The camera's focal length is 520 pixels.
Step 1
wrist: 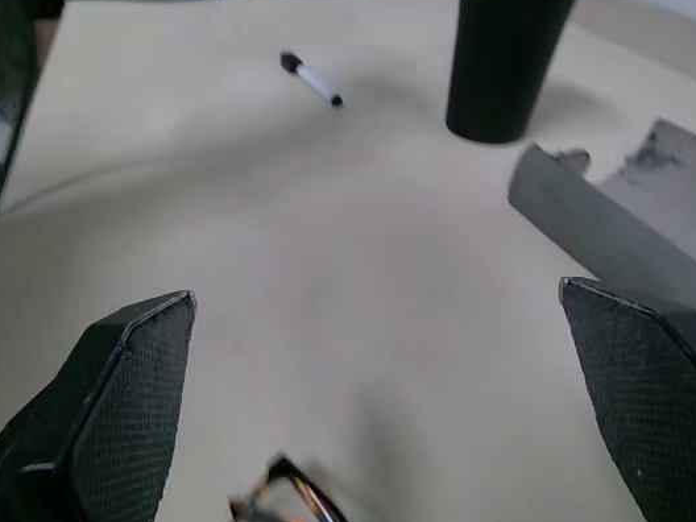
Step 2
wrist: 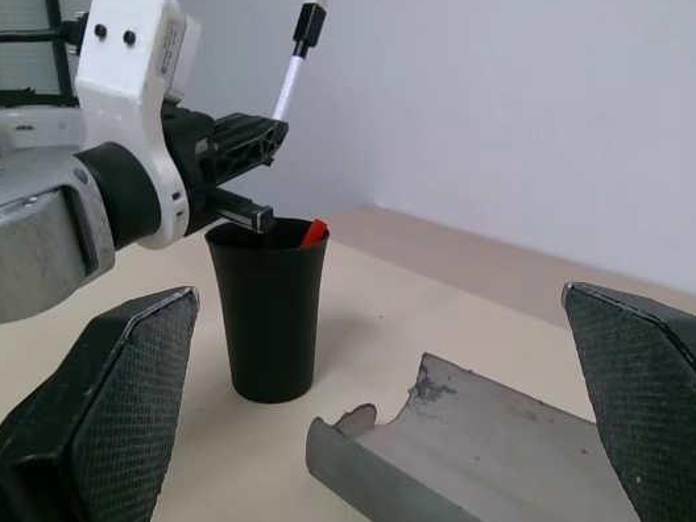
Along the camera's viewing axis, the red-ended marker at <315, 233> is 0.357 metres out.
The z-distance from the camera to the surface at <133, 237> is 0.233 metres.
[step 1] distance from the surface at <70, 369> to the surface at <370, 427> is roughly 0.136 metres
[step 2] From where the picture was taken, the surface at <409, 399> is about 0.354 metres away.
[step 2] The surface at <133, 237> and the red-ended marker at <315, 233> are 0.145 metres apart.
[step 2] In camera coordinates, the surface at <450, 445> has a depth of 0.311 metres.
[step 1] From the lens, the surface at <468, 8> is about 0.321 metres away.
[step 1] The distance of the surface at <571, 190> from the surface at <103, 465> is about 0.263 metres.
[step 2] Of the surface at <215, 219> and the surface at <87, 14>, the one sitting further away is the surface at <215, 219>.
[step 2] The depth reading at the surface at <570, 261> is 0.651 metres.
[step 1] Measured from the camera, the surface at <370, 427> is 0.185 metres away.
